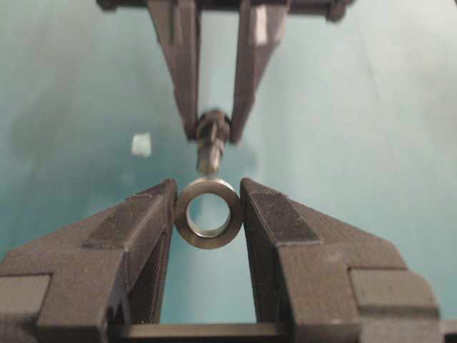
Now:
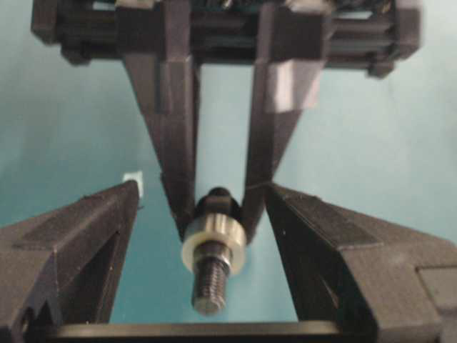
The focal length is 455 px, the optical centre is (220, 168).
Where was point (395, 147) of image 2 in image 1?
[368, 116]
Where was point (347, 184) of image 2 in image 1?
[326, 144]
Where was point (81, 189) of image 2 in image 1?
[95, 143]
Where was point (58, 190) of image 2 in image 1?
[74, 143]
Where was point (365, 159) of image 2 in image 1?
[342, 125]
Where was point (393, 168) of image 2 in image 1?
[366, 133]
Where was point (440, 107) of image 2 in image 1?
[408, 84]
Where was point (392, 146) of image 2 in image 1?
[365, 115]
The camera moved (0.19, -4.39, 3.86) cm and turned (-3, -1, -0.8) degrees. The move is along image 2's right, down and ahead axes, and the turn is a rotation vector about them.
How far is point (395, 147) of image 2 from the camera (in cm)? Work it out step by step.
Same point in image 1: (368, 116)
Lens distortion: small
Without the rotation = (368, 116) rotated by (3, 1, 0.8) degrees = (379, 93)
Disparity in y = 93 - 147 = -54 px
Pixels from centre = 93 - 168 = -75 px
Depth = (focal length * move down - pixels from centre * move ahead) / disparity = (455 * (-4.39) - (-75) * 3.86) / (-54) = (-1997.45 - (-289.5)) / (-54) = -1707.95 / (-54) = 31.6 cm
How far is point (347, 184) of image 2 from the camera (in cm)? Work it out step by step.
Same point in image 1: (326, 144)
Lens distortion: small
Without the rotation = (326, 144) rotated by (3, 1, 0.8) degrees = (335, 121)
Disparity in y = 121 - 184 = -63 px
Pixels from centre = 121 - 168 = -47 px
Depth = (focal length * move down - pixels from centre * move ahead) / disparity = (455 * (-4.39) - (-47) * 3.86) / (-63) = (-1997.45 - (-181.42)) / (-63) = -1816.03 / (-63) = 28.8 cm
